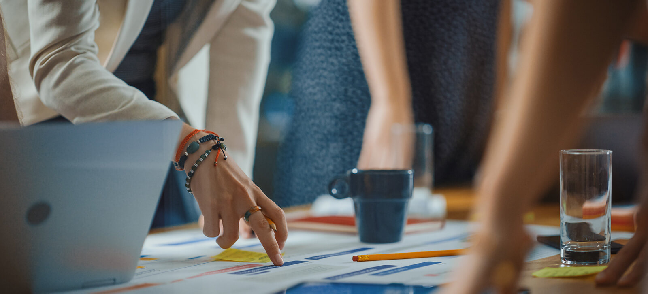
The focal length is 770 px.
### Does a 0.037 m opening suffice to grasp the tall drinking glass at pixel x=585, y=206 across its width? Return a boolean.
False

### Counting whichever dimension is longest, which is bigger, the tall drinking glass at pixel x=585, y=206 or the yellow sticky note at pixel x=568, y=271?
The tall drinking glass

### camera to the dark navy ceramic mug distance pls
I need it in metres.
Approx. 1.120 m

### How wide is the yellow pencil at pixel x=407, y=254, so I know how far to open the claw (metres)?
Approx. 0.007 m

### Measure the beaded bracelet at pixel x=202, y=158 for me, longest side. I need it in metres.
Approx. 0.080 m

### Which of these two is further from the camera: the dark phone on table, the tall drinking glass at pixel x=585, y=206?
The dark phone on table

